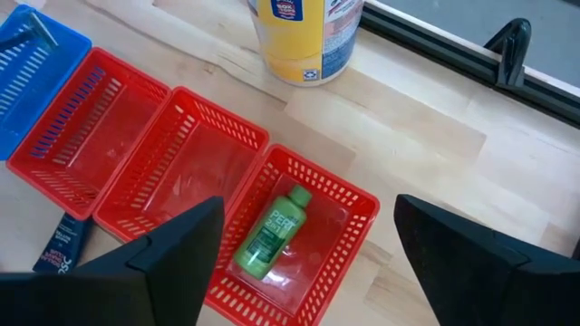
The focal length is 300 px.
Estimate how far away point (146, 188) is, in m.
0.320
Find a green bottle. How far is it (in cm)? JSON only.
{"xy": [272, 233], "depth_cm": 28.7}
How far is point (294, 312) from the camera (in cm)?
29.7
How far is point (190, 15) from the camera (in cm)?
37.9
